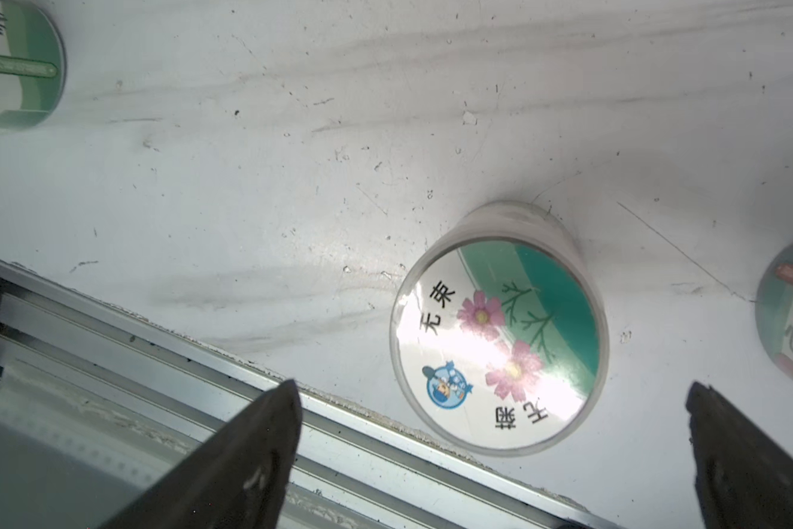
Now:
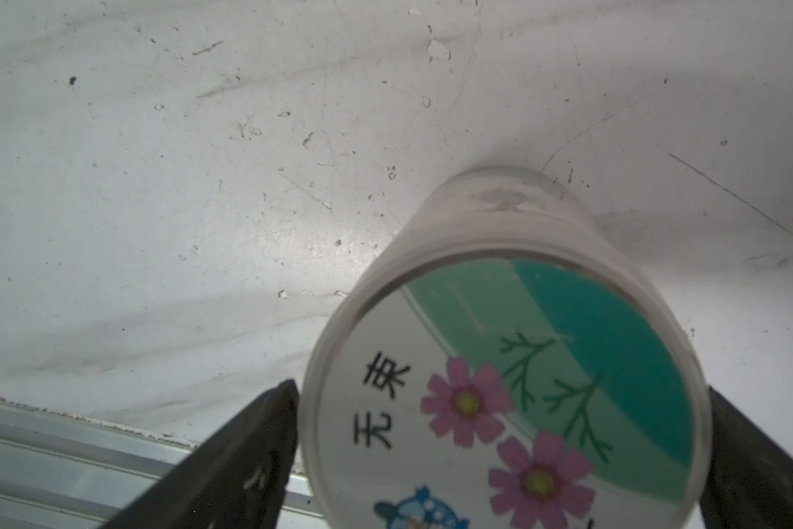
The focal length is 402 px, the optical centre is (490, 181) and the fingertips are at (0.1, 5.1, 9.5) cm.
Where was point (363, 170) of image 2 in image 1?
[411, 190]
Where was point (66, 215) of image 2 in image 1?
[215, 198]
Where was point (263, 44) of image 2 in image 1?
[358, 102]
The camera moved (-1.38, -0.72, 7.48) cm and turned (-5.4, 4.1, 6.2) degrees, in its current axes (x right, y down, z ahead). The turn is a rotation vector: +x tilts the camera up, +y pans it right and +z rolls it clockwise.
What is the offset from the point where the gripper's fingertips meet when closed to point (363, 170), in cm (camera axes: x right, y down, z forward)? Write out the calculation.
In image 1: (411, 190)
Lens distortion: small
Corrected for the turn = (411, 190) rotated by (5.4, -4.1, -6.2) degrees = (380, 162)
Shift in x = 380 - 363 = 17 px
Pixels from centre = 380 - 490 = -110 px
Depth = (focal length * move right - pixels from centre * move ahead) / shift = (402 * (-1.38) - (-110) * 7.48) / 17 = (-554.76 - (-822.8)) / 17 = 268.04 / 17 = 15.8 cm
Right of the camera = (x - centre x) * depth / focal length = (363 - 490) * 15.8 / 402 = -5.0 cm
Down from the camera = (y - centre y) * depth / focal length = (170 - 181) * 15.8 / 402 = -0.4 cm
From the fingertips = (right, down, depth) - fingertips = (-5.0, -0.4, 15.8) - (0.1, 5.1, 9.5) = (-5.1, -5.5, 6.3) cm
Would the fingertips close on that exact spot? no
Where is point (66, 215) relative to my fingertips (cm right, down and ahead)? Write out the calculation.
In image 1: (215, 198)
Lens distortion: small
Corrected for the turn = (215, 198) rotated by (5.4, -4.1, -6.2) degrees = (173, 193)
Shift in x = 173 - 66 = 107 px
Pixels from centre = 173 - 490 = -317 px
Depth = (focal length * move right - pixels from centre * move ahead) / shift = (402 * (-1.38) - (-317) * 7.48) / 107 = (-554.76 - (-2371.16)) / 107 = 1816.4 / 107 = 17.0 cm
Right of the camera = (x - centre x) * depth / focal length = (66 - 490) * 17.0 / 402 = -17.9 cm
Down from the camera = (y - centre y) * depth / focal length = (215 - 181) * 17.0 / 402 = 1.4 cm
From the fingertips = (right, down, depth) - fingertips = (-17.9, 1.4, 17.0) - (0.1, 5.1, 9.5) = (-18.0, -3.7, 7.5) cm
Would the fingertips close on that exact spot? no
